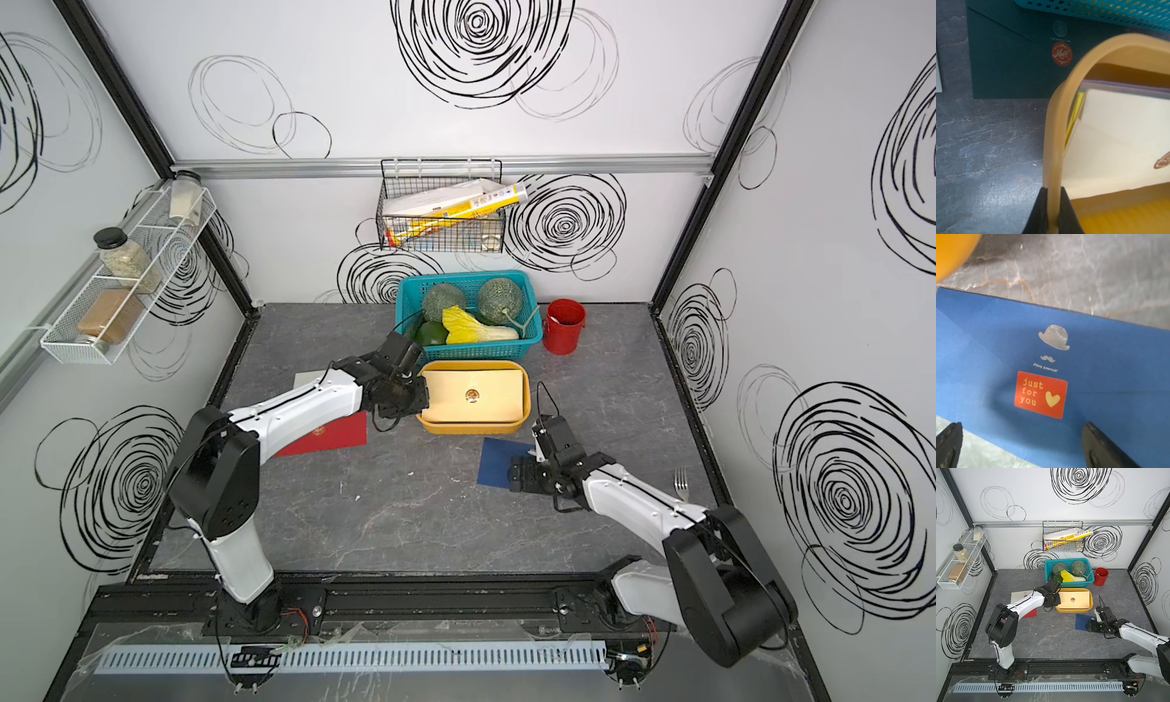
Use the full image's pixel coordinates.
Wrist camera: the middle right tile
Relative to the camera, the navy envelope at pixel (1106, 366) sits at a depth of 4.0 inches.
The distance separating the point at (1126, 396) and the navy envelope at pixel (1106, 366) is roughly 0.8 inches.
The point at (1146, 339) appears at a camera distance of 4.0 inches.
